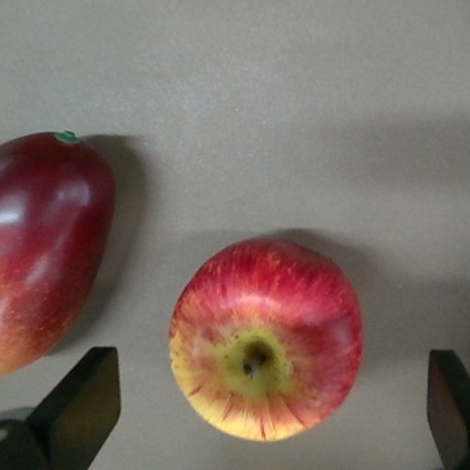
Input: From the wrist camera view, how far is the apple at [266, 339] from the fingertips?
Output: ~19 millimeters
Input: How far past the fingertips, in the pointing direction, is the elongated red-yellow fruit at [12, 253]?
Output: ~37 millimeters
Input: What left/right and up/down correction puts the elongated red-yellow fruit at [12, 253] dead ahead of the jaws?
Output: 101 millimeters to the left, 31 millimeters up
